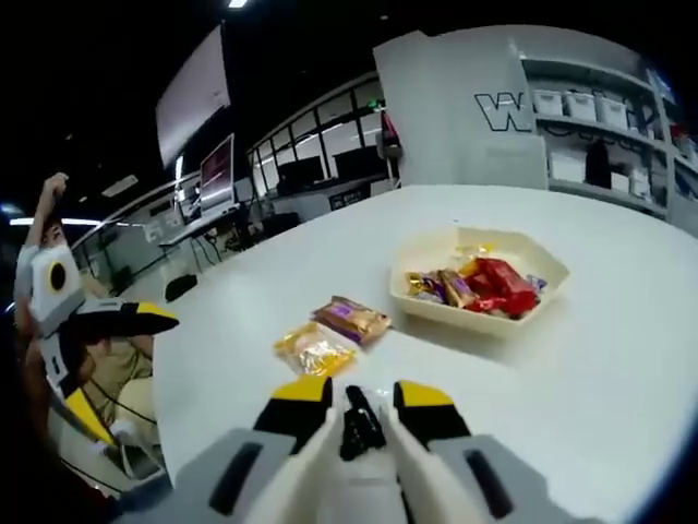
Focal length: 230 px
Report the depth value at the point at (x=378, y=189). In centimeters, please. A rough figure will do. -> 246 centimeters
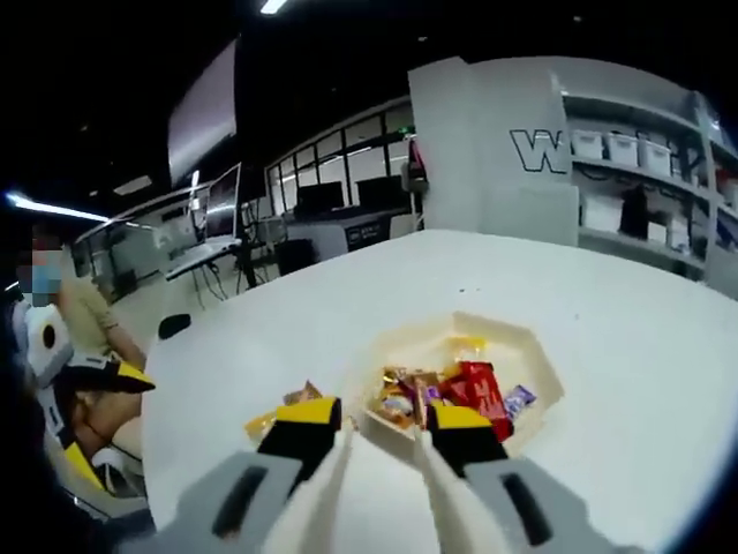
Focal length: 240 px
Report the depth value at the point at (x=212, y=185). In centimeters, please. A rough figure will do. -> 73 centimeters
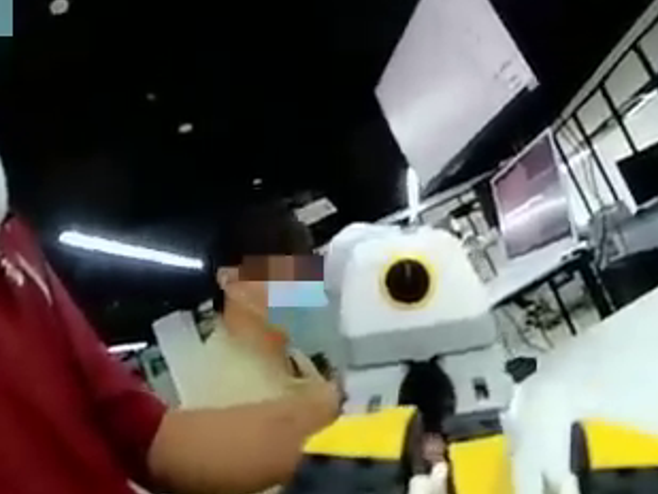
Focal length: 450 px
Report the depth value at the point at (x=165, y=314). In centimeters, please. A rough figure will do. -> 590 centimeters
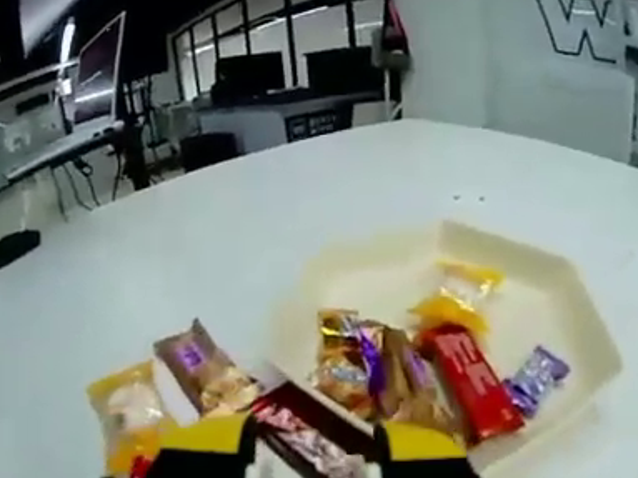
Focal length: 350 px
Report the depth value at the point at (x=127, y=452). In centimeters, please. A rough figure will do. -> 14 centimeters
